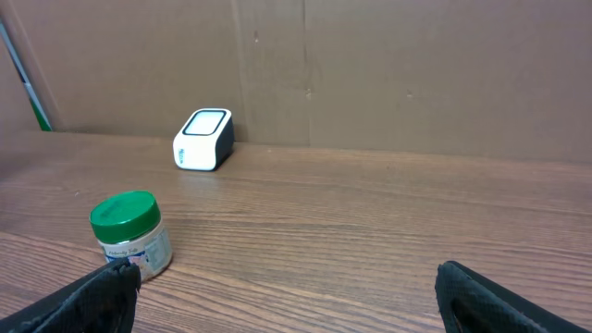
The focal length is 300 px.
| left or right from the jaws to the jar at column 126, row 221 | left |
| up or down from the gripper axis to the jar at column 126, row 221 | down |
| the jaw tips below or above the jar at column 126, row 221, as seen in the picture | below |
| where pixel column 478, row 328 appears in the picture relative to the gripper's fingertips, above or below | below |
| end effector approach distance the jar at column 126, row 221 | 17.5 cm |
